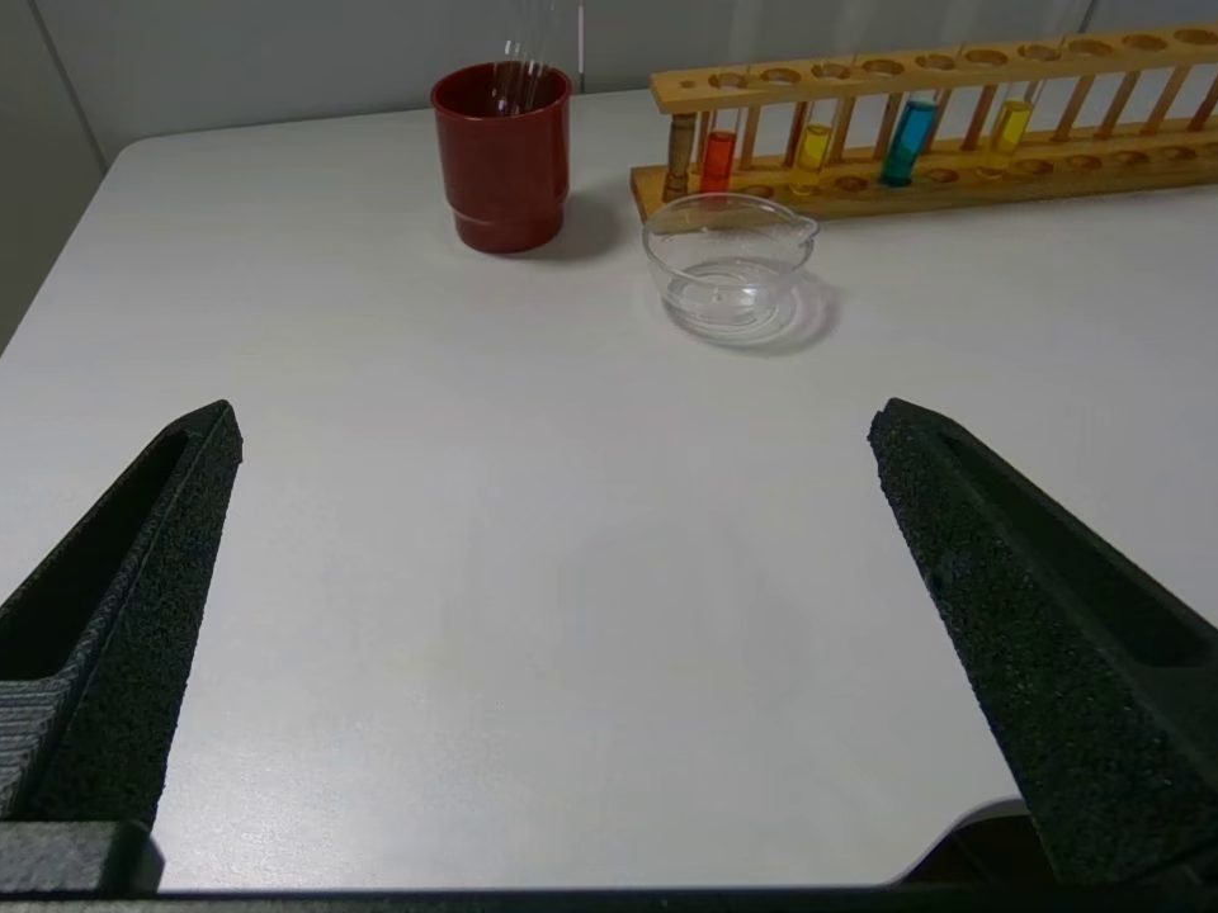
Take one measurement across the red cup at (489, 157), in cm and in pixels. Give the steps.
Real span ≈ 7.4 cm
Edges: (441, 156), (567, 161)
Span in pixels = √((567 - 441)² + (161 - 156)²) = 126 px
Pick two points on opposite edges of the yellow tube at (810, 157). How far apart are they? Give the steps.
Real span ≈ 4.1 cm
Edges: (802, 194), (818, 124)
Span in pixels = √((818 - 802)² + (194 - 124)²) = 72 px
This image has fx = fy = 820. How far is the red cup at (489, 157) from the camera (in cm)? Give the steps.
Distance = focal length × real span / span in pixels = 820 × 7.4 / 126 = 48.2 cm
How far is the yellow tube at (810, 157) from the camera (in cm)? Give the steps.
Distance = focal length × real span / span in pixels = 820 × 4.1 / 72 = 46.7 cm
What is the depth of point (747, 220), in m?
0.499
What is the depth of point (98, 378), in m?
0.456
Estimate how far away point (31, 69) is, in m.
0.641
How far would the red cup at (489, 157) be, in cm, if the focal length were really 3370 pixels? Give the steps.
Distance = focal length × real span / span in pixels = 3370 × 7.4 / 126 = 197.9 cm
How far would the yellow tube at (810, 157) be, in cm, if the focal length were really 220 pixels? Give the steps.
Distance = focal length × real span / span in pixels = 220 × 4.1 / 72 = 12.5 cm
